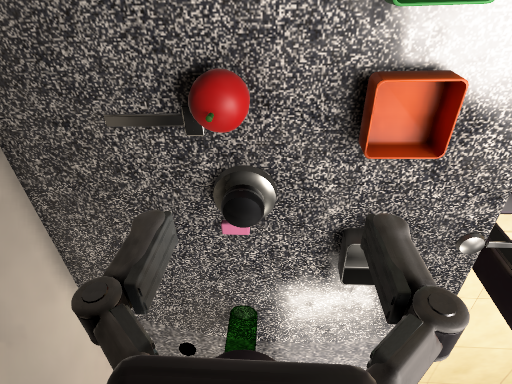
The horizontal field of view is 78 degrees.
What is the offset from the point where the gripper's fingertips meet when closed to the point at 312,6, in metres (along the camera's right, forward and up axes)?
(0.058, 0.229, 0.217)

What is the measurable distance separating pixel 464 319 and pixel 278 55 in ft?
1.19

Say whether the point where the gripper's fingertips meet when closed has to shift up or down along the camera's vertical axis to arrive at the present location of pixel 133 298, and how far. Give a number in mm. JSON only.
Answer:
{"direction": "down", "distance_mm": 18}

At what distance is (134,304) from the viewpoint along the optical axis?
0.313ft

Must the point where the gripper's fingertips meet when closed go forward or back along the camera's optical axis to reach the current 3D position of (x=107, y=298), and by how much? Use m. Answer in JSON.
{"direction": "back", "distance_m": 0.034}

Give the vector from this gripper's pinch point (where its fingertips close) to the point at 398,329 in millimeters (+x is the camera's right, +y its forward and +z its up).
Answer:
(30, -43, -20)

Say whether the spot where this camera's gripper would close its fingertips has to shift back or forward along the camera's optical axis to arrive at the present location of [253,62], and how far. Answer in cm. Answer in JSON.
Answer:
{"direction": "forward", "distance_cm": 26.7}

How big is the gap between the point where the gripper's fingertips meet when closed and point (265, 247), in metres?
0.46

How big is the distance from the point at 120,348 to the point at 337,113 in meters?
0.40

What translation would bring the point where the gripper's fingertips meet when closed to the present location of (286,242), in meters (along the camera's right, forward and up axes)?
(0.049, 0.436, -0.076)

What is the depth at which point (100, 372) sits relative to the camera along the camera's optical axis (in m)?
0.76

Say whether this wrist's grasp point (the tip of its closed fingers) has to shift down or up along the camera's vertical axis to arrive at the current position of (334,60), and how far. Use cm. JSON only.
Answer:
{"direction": "up", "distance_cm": 17.1}

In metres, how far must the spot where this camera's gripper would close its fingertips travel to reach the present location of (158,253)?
0.04

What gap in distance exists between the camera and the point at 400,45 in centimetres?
36.5

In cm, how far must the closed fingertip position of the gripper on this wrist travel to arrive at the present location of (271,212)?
40.1

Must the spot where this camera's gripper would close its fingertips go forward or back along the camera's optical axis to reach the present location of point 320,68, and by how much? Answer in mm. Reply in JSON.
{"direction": "forward", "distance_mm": 266}

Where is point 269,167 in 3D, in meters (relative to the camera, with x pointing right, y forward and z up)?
(0.020, 0.470, 0.036)

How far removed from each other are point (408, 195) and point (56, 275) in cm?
64.5

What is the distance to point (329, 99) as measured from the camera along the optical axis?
406mm

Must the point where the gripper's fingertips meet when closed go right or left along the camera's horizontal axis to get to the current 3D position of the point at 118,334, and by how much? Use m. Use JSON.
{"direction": "left", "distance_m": 0.038}
